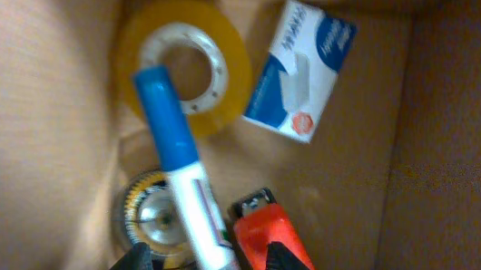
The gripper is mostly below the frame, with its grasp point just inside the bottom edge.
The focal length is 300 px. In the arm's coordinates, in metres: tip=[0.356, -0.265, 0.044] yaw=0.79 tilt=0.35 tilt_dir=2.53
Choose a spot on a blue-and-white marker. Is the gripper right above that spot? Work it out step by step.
Blue-and-white marker: pixel (198, 210)
Spot straight below the gripper: (212, 234)
Error right in the picture ≈ -0.006 m
Error up in the picture ≈ 0.009 m
Picture right, in the arm's axes = (cos(yaw), sin(yaw)) = (cos(0.79), sin(0.79)) = (0.704, 0.710)
Picture up, in the arm's axes = (-sin(yaw), cos(yaw)) = (-0.710, 0.704)
Move = error right × picture right + error up × picture up = -0.006 × (0.704, 0.710) + 0.009 × (-0.710, 0.704) = (-0.011, 0.002) m
Goal = tip + move = (0.356, -0.265) + (-0.011, 0.002) = (0.345, -0.263) m
Length of the move = √((-0.011)² + 0.002²) = 0.011 m
Lined up (within 0.02 m)? 0.011 < 0.02, so yes
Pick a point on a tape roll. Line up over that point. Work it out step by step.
Tape roll: pixel (176, 22)
Spot straight below the gripper: (212, 234)
Error right in the picture ≈ -0.017 m
Error up in the picture ≈ 0.084 m
Picture right, in the arm's axes = (cos(yaw), sin(yaw)) = (cos(0.79), sin(0.79)) = (0.704, 0.710)
Picture up, in the arm's axes = (-sin(yaw), cos(yaw)) = (-0.710, 0.704)
Move = error right × picture right + error up × picture up = -0.017 × (0.704, 0.710) + 0.084 × (-0.710, 0.704) = (-0.072, 0.047) m
Goal = tip + move = (0.356, -0.265) + (-0.072, 0.047) = (0.284, -0.218) m
Length of the move = √((-0.072)² + 0.047²) = 0.086 m
Lined up before moving (within 0.02 m)? 0.086 ≥ 0.02, so no
